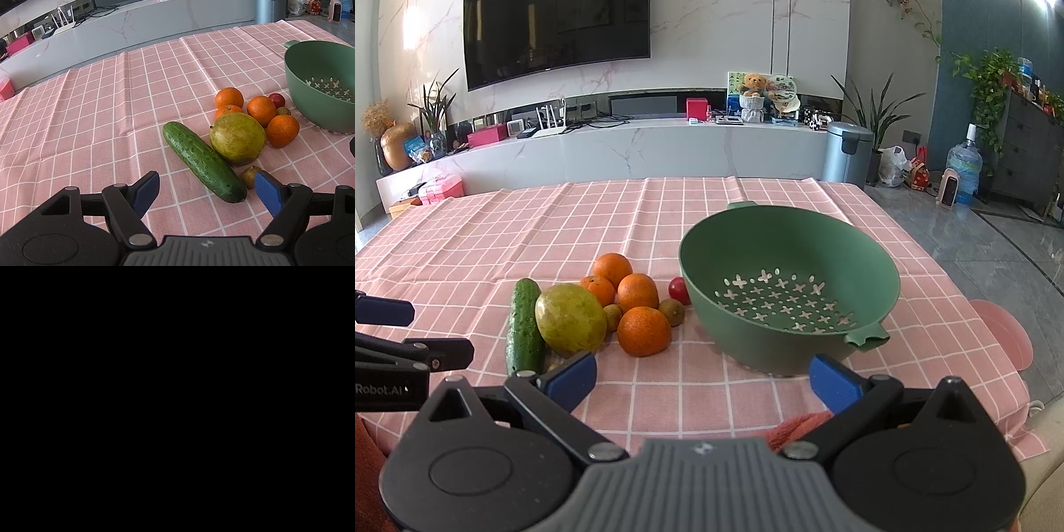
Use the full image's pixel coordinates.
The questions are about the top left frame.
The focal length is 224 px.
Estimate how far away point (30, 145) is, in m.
0.345
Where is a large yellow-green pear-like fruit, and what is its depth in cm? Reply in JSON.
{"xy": [237, 138], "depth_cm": 24.9}
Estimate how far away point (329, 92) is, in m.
0.380
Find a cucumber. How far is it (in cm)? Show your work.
Location: (203, 161)
Endpoints: (193, 172), (215, 151)
Span in the image = √((215 - 193)² + (172 - 151)²) = 30 px
Actual span ≈ 3.6 cm
Depth = focal length · actual span / span in the image = 224 · 3.6 / 30 = 26.9 cm
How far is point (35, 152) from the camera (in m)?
0.330
